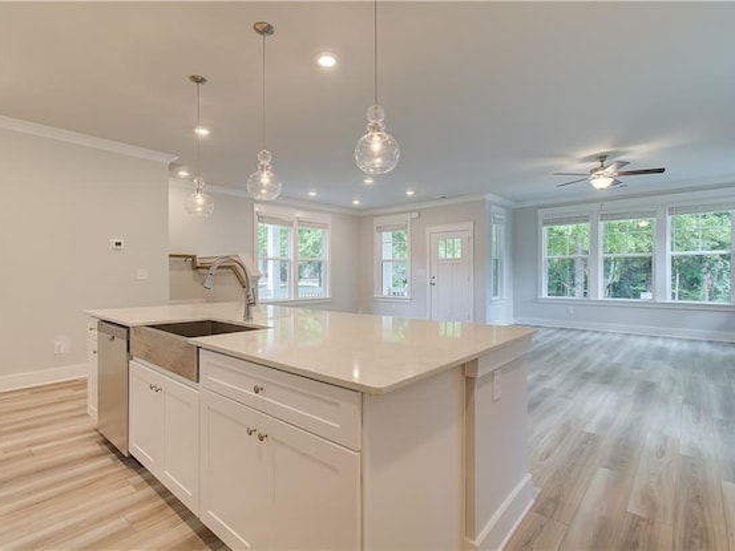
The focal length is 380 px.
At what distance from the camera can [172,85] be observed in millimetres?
2878

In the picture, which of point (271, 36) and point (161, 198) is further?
point (161, 198)

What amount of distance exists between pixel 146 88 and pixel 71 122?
1.32 meters

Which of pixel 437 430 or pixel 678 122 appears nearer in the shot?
pixel 437 430

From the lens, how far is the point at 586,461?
2.46m

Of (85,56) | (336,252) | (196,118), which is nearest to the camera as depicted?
(85,56)

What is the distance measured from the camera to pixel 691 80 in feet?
9.83

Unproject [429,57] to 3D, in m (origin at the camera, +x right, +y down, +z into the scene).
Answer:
(0.42, -1.47, 2.60)

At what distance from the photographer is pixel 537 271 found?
8.17 m

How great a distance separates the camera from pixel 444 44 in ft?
8.06

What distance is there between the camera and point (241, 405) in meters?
1.47

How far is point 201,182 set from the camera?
3342 millimetres

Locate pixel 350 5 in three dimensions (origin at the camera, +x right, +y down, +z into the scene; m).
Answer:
(-0.10, -1.46, 2.07)

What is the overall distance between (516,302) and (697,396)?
4805 mm

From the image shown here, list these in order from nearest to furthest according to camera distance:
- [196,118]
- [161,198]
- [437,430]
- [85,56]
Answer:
[437,430]
[85,56]
[196,118]
[161,198]

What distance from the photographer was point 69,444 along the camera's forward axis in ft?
8.26

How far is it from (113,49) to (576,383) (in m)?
4.88

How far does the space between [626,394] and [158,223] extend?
537 cm

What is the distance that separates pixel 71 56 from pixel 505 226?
24.6 feet

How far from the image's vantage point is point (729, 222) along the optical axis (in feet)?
20.8

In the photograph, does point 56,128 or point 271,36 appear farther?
point 56,128

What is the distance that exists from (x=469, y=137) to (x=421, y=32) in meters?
2.05

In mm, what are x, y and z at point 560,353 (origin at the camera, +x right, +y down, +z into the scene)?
(2662, 1089, 5428)
